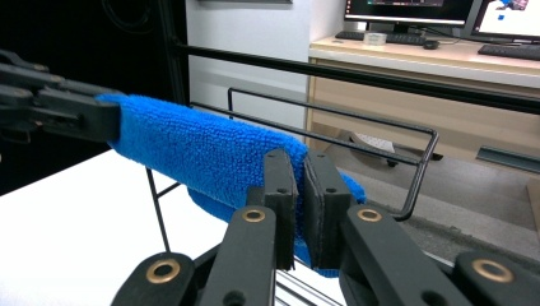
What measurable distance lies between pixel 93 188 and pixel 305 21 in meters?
1.16

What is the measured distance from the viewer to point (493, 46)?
3.850 ft

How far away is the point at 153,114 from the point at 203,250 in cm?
33.2

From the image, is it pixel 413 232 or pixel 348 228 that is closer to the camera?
pixel 348 228

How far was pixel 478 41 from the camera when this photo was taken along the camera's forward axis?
4.425ft

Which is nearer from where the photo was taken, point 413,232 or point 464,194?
point 413,232

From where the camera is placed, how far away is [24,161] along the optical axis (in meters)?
1.30

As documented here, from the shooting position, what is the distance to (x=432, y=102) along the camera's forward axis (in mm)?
1198

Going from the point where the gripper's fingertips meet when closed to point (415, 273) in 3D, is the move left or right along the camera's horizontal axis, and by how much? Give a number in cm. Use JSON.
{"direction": "right", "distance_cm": 1.7}

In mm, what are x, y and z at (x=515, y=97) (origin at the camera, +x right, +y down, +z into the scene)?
(684, -153, 765)

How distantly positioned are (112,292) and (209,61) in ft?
5.38

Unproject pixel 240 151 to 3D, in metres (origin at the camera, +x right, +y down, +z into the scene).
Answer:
(-0.012, -0.001, 0.111)

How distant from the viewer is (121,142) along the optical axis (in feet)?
0.54

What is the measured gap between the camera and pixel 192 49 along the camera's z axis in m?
1.41

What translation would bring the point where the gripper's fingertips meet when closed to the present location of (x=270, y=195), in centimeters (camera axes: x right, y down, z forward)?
(-0.9, 0.4, -4.1)

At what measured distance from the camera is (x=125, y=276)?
15.27 inches

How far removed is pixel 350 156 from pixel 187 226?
1563 millimetres

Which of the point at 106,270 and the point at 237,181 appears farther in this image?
the point at 106,270

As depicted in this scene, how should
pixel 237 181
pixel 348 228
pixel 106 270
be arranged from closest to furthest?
pixel 348 228 → pixel 237 181 → pixel 106 270

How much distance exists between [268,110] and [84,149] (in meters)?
1.06

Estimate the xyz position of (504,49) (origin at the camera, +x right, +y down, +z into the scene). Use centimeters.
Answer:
(96.9, -42.6, 113.1)

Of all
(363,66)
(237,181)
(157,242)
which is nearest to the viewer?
(237,181)

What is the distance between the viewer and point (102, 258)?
0.41 m

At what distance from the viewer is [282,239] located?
0.07 m

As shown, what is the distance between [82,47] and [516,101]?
1.68 metres

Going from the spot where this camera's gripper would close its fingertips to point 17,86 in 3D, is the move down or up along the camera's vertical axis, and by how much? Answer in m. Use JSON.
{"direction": "up", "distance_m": 0.049}

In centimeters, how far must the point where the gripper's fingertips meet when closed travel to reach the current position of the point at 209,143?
3.8
